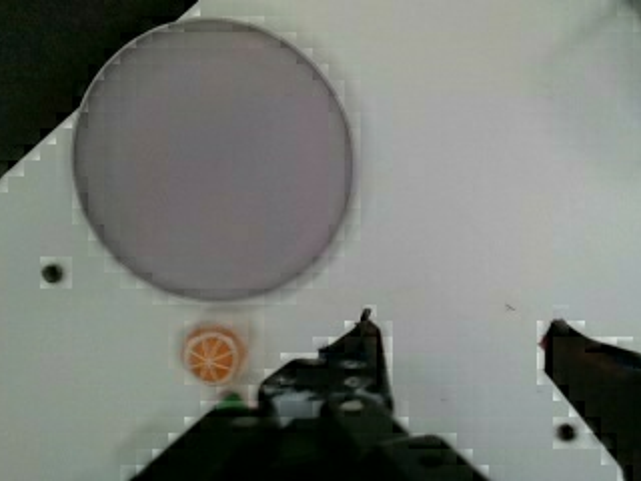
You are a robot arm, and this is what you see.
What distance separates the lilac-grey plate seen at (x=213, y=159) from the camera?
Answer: 54.9 centimetres
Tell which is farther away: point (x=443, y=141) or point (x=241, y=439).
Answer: point (x=443, y=141)
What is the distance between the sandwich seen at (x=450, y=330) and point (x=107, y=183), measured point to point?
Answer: I don't see a sandwich.
